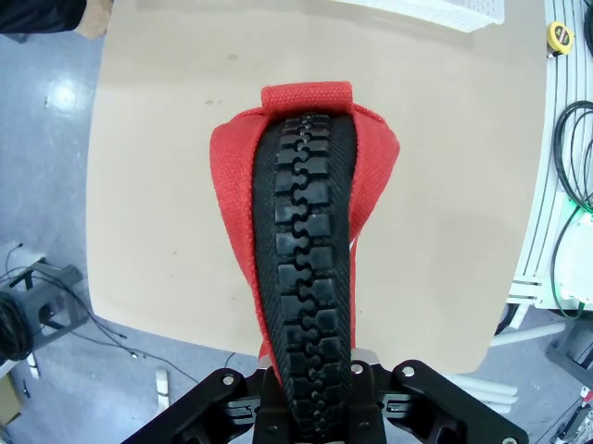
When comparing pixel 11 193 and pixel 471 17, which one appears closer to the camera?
pixel 471 17

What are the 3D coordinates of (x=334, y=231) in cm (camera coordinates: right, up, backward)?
(0.9, -0.1, -7.8)

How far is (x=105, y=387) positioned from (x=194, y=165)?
1.814m

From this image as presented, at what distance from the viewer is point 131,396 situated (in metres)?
1.541

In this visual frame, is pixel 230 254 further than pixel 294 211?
Yes

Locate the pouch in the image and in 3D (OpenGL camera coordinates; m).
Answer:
(233, 185), at (-0.018, 0.011, -0.093)

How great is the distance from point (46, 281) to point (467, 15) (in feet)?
5.559

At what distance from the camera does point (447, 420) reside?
8.6cm

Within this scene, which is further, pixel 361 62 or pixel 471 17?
pixel 361 62

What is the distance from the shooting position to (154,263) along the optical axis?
41.4 cm

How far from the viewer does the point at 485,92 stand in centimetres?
34.2

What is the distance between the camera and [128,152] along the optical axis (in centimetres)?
38.3

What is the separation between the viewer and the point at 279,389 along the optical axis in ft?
0.326

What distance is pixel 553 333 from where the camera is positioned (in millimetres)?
1346

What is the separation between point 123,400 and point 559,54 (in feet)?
7.448

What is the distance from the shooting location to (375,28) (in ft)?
1.098

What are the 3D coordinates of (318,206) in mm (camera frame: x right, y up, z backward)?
(5, 4, -78)
